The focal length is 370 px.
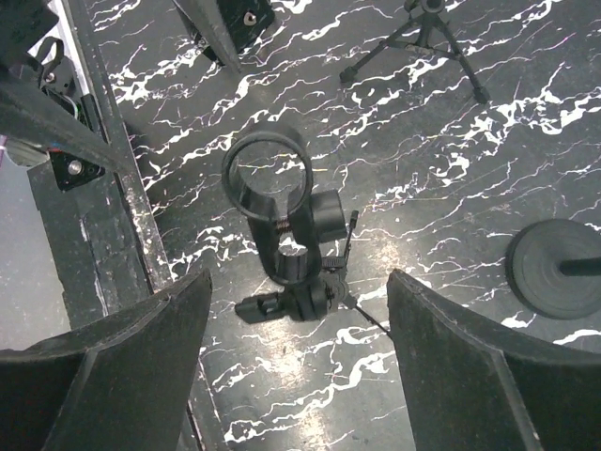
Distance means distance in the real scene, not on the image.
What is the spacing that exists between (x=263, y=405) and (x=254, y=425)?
2.5 cm

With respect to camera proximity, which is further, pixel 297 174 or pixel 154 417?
pixel 297 174

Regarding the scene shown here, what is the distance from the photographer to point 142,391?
0.286 ft

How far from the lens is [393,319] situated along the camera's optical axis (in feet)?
0.450

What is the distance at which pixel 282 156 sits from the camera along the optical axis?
474mm

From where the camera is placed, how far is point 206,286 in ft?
0.479

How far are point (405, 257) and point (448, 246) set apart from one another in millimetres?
51

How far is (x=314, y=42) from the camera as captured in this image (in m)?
0.488

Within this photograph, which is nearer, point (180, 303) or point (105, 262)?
point (180, 303)

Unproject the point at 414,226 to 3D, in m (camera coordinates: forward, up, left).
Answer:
(0.437, 0.003, -0.135)

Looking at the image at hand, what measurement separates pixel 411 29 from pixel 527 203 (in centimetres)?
26.1

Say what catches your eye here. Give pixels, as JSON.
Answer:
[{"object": "empty black ring-shaped microphone clip", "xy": [300, 235]}]

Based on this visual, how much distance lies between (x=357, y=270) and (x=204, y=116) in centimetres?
28.9

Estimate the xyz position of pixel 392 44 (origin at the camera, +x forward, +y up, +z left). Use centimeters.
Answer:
(43.8, 22.1, -10.9)

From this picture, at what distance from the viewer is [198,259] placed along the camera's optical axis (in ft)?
1.547

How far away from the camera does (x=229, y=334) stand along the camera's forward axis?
45.3cm

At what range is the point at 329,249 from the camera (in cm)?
44.9

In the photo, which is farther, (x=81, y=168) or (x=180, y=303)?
(x=81, y=168)
